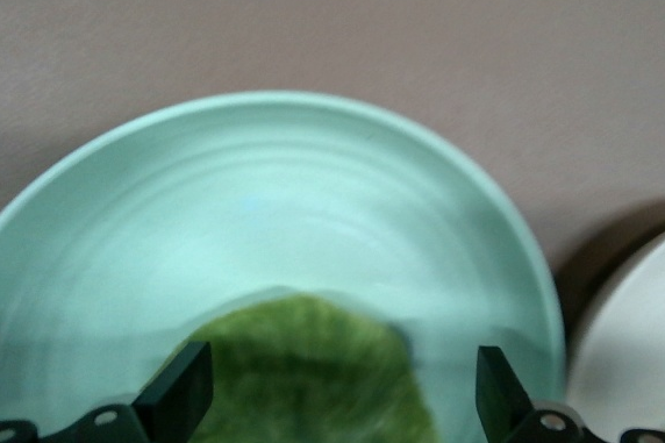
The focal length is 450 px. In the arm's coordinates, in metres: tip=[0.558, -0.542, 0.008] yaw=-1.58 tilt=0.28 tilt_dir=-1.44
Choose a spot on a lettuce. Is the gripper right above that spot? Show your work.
Lettuce: at (301, 383)
Where the gripper would land: (344, 367)
Error right in the picture ~ -0.016 m
Error up in the picture ~ -0.004 m
Picture right, in the arm's axes = (cos(yaw), sin(yaw)) = (cos(-1.58), sin(-1.58)) = (-0.009, -1.000)
Picture up, in the arm's axes = (-sin(yaw), cos(yaw)) = (1.000, -0.009)
Move = error right * picture right + error up * picture up = -0.016 * (-0.009, -1.000) + (-0.004) * (1.000, -0.009) = (-0.004, 0.016) m
New position = tip + move = (0.558, -0.542) + (-0.004, 0.016) = (0.554, -0.526) m
Distance to move = sqrt((-0.004)**2 + 0.016**2) = 0.016 m
Lined up (within 0.02 m)? 0.016 < 0.02, so yes
